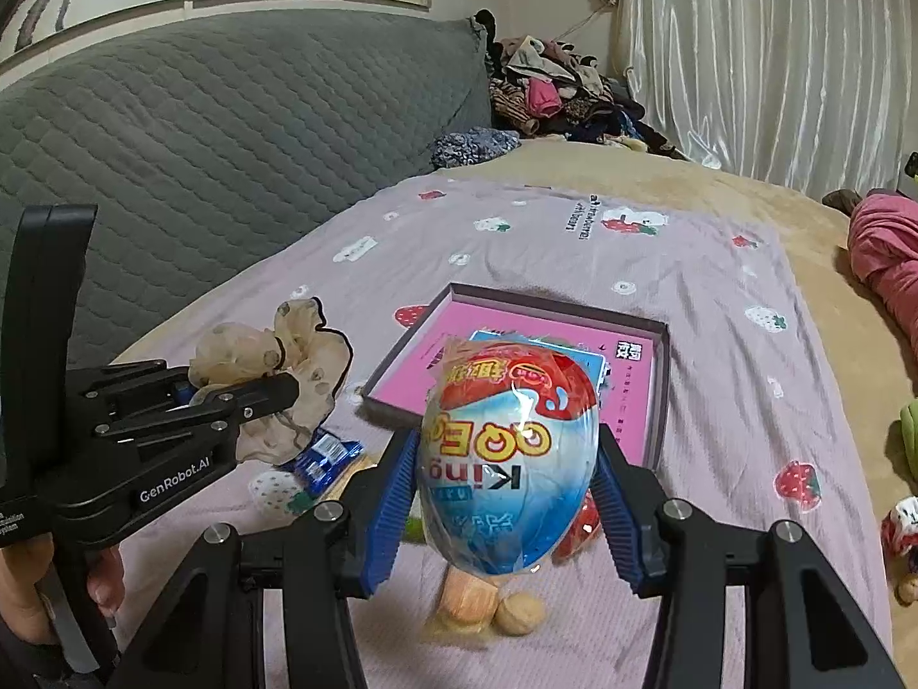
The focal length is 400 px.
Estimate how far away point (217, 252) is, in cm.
63.0
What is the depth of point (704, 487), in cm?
31.7
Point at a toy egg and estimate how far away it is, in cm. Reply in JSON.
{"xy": [506, 458], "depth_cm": 8.9}
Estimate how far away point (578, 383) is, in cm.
10.6
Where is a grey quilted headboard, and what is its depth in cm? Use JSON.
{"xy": [213, 139], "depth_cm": 56.4}
